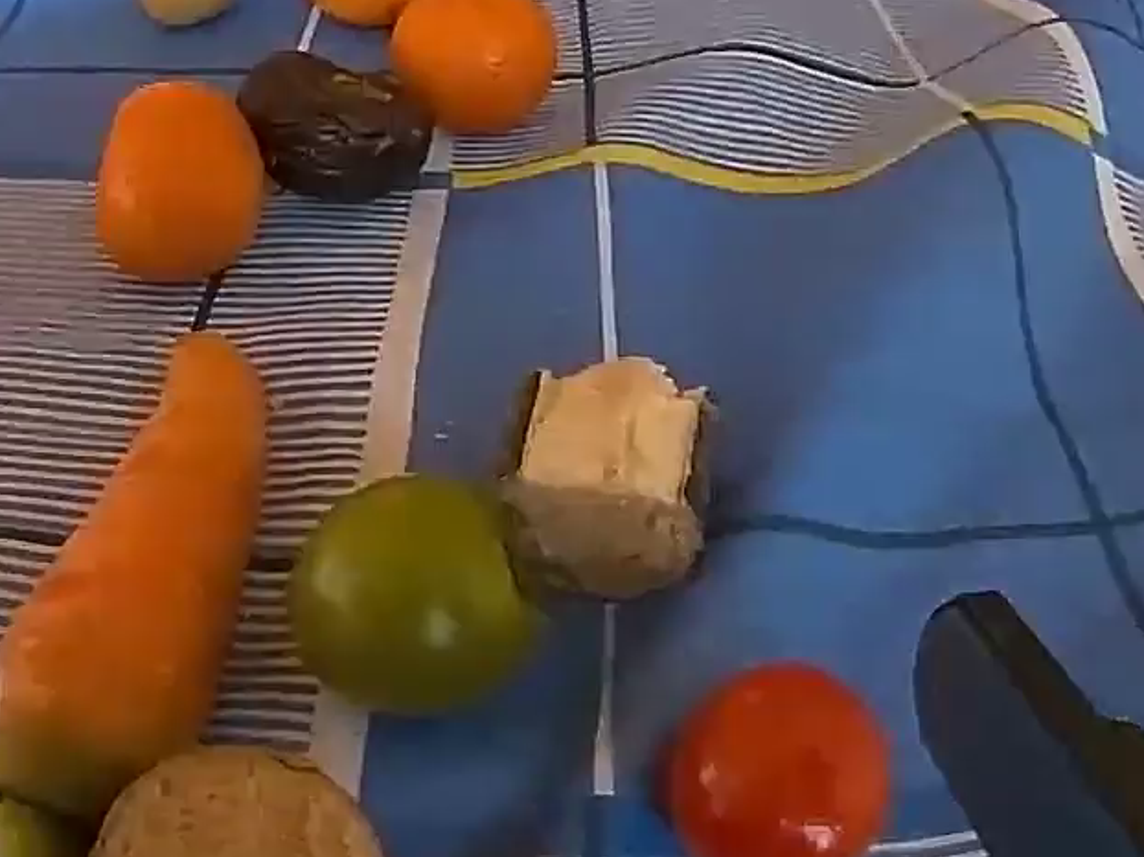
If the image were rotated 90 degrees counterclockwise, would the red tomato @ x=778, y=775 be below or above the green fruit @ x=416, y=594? above
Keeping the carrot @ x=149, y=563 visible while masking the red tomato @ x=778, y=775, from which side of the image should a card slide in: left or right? right
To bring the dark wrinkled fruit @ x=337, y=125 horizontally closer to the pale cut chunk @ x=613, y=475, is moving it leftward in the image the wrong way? yes
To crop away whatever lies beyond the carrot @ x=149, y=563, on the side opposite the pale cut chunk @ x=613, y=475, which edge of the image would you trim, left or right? left
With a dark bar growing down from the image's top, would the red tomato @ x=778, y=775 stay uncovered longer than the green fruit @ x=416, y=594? yes
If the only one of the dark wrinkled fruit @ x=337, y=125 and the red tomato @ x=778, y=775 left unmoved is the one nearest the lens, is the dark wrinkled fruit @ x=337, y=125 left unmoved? no
